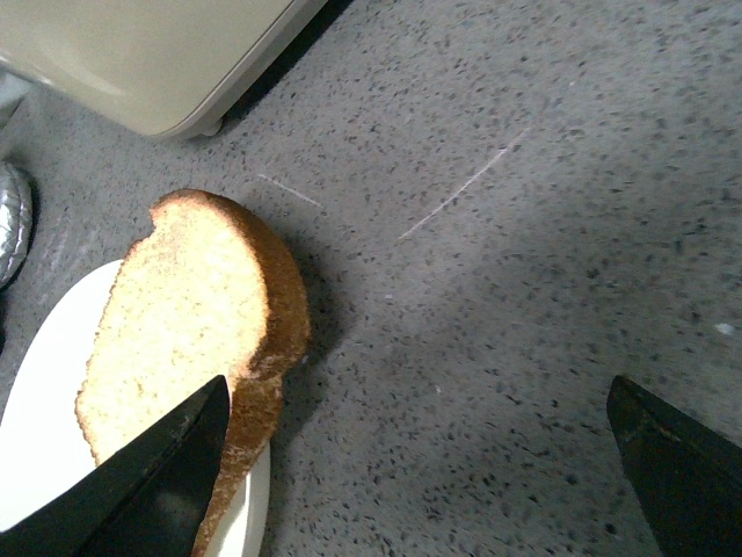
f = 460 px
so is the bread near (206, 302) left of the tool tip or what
Yes.

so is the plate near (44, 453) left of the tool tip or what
Yes.

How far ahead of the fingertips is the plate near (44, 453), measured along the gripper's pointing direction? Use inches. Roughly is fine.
3 inches.

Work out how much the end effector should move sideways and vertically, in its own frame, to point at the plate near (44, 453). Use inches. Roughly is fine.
7 inches left, 5 inches down.

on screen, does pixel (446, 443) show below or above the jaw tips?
Below.

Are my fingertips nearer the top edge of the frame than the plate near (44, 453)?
Yes.

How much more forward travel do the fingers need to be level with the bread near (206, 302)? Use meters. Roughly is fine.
0.05 meters.

